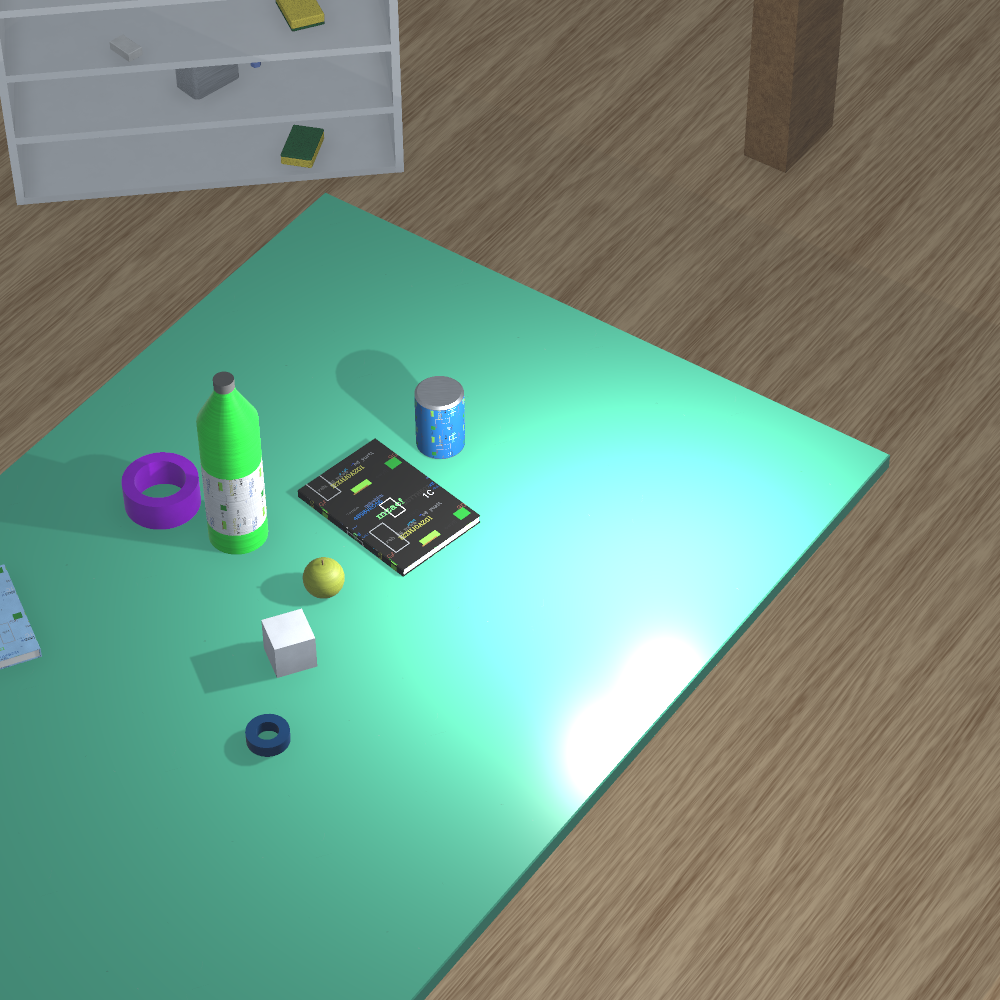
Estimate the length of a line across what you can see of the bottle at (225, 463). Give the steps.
True span: about 8.6 cm
Edge pixels: (201, 466), (261, 460)
Apparent span = sqrt((261 - 201)^2 + (466 - 460)^2) = 60 px
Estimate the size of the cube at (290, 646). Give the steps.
True span: about 8.3 cm
Edge pixels: (281, 614), (297, 671)
Apparent span = sqrt((297 - 281)^2 + (671 - 614)^2) = 59 px
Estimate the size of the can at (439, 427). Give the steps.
True span: about 12.5 cm
Edge pixels: (438, 376), (441, 458)
Apparent span = sqrt((441 - 438)^2 + (458 - 376)^2) = 82 px
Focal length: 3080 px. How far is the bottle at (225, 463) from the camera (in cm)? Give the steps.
Distance from the camera = focal length * true span / apparent span = 3080 * 8.6 / 60 = 441.5 cm
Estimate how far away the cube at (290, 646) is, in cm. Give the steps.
Distance from the camera = focal length * true span / apparent span = 3080 * 8.3 / 59 = 433.3 cm
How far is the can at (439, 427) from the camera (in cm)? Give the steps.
Distance from the camera = focal length * true span / apparent span = 3080 * 12.5 / 82 = 469.5 cm
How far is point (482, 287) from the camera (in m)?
4.90
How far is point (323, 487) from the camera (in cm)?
457.0
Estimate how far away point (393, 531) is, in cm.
450.6
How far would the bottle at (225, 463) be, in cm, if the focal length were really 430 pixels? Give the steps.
Distance from the camera = focal length * true span / apparent span = 430 * 8.6 / 60 = 61.6 cm
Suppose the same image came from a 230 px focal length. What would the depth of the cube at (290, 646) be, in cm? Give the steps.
Distance from the camera = focal length * true span / apparent span = 230 * 8.3 / 59 = 32.4 cm
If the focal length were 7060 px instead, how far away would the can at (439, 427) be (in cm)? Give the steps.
Distance from the camera = focal length * true span / apparent span = 7060 * 12.5 / 82 = 1076.2 cm
